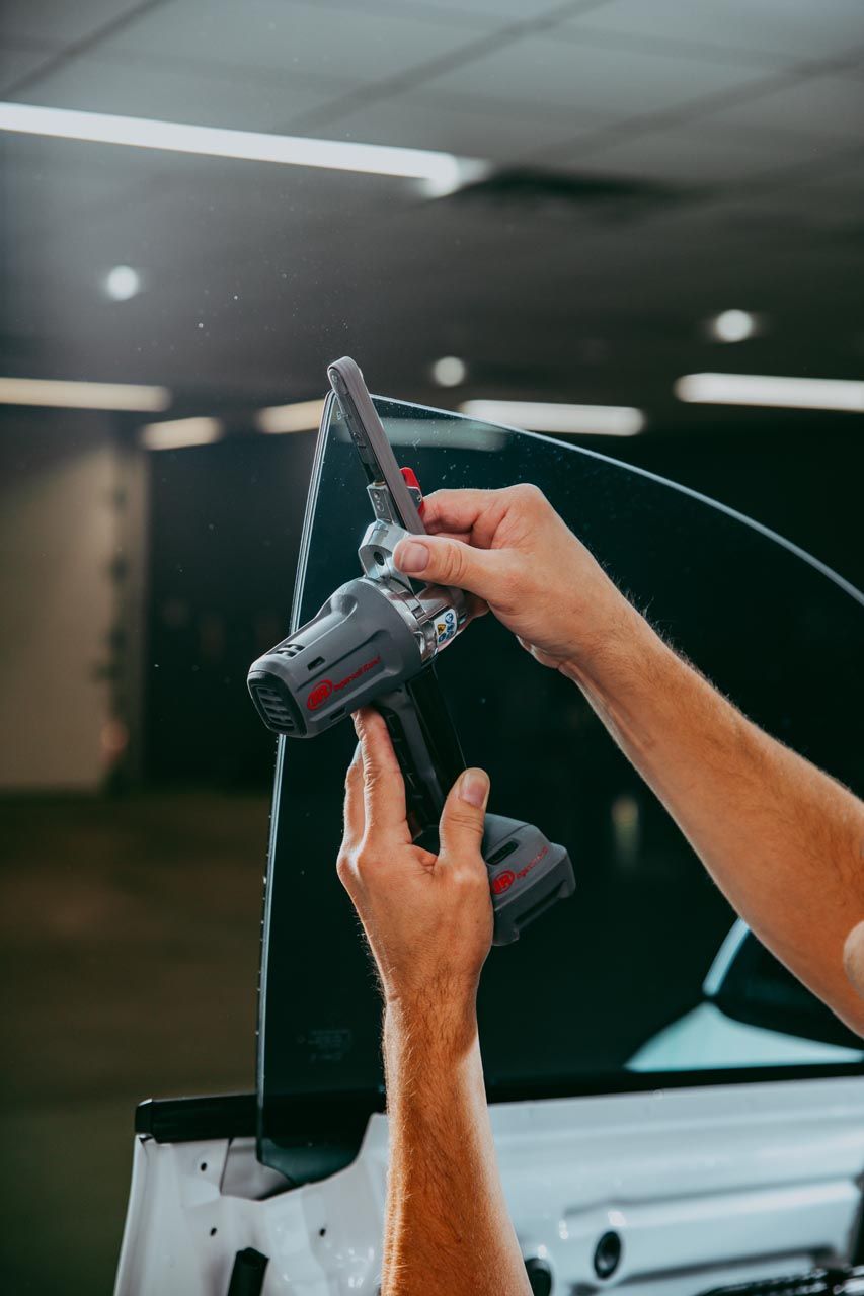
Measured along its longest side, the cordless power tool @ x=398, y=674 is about 340 millimetres.
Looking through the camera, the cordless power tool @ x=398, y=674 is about 1164 millimetres away.
